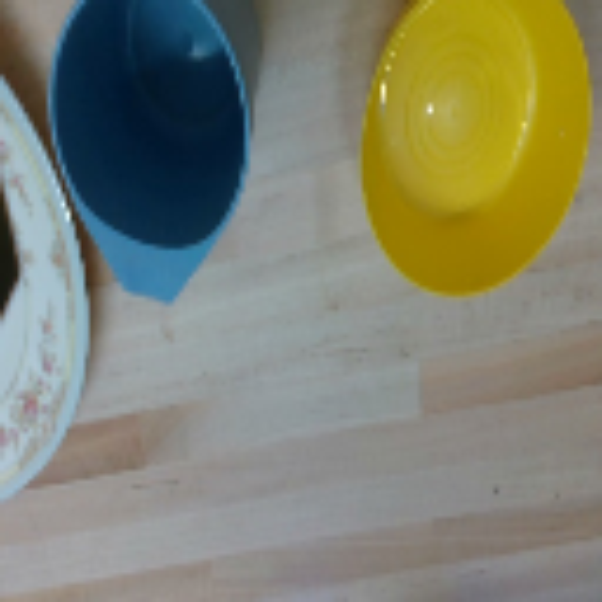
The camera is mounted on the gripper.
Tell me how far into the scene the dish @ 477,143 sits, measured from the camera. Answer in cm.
about 34.4 cm
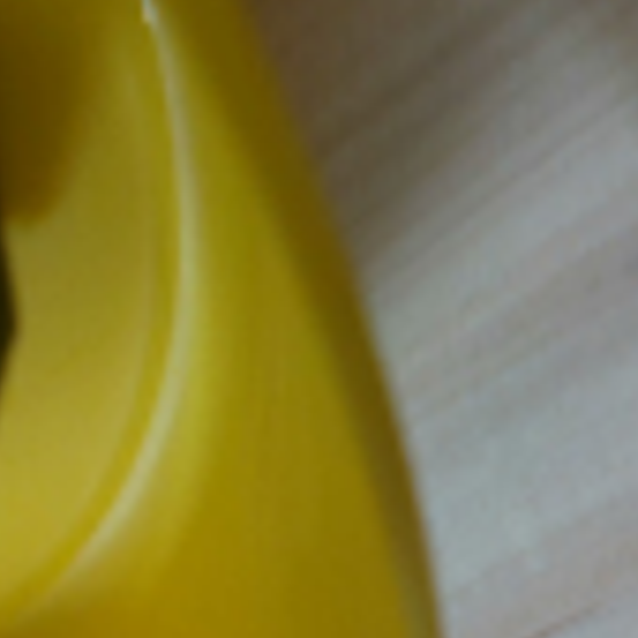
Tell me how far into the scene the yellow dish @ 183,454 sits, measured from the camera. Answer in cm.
about 8.3 cm
